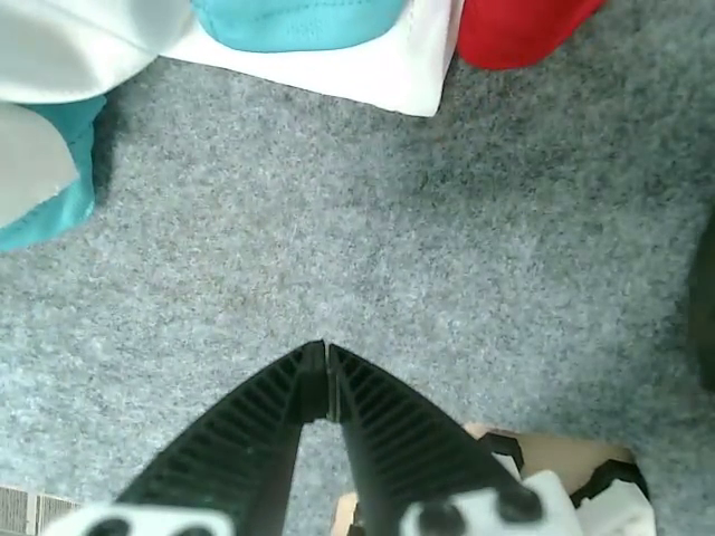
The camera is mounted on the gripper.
Can you see whether the white shirt @ [369, 78] or the spot at [458, 262] is farther from the camera?

Checking the white shirt @ [369, 78] against the spot at [458, 262], the farther from the camera turns out to be the spot at [458, 262].

which one is more distant the spot at [613, 414] or the spot at [261, 109]

Depth comparison of the spot at [613, 414] and the spot at [261, 109]: the farther is the spot at [613, 414].

The spot at [171, 385] and the spot at [461, 197]: which is further from the camera?

From the camera's viewpoint, the farther of the spot at [171, 385] and the spot at [461, 197] is the spot at [171, 385].

